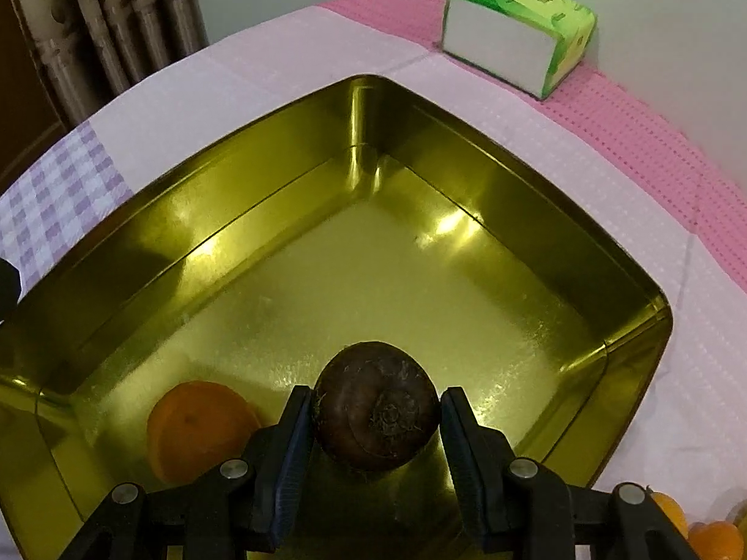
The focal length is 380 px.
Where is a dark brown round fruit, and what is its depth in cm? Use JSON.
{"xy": [377, 406], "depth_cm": 10.8}
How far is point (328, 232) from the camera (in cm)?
17.2
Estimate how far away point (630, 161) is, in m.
0.217
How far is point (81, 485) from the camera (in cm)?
11.4
